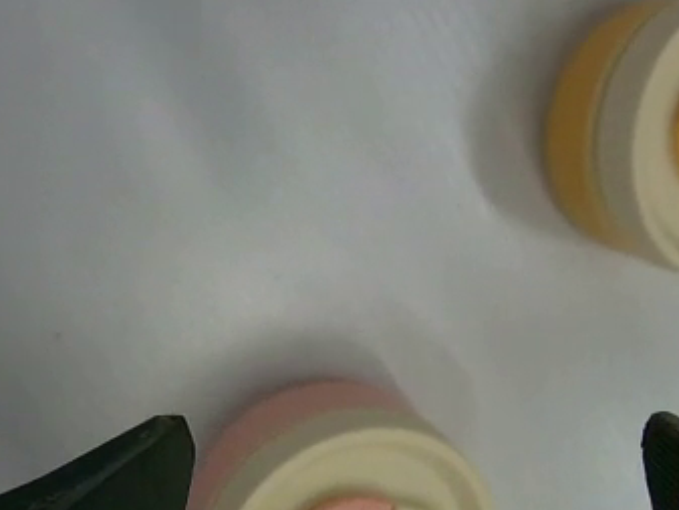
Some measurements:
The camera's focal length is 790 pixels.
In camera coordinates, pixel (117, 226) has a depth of 30.6 cm.
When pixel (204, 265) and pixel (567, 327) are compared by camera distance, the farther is pixel (567, 327).
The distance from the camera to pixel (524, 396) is 37.4 cm.
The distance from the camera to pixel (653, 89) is 28.6 cm.
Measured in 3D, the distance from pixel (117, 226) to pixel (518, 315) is 18.1 cm.
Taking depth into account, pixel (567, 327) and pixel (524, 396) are 3.9 cm apart.
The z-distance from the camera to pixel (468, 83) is 33.6 cm.
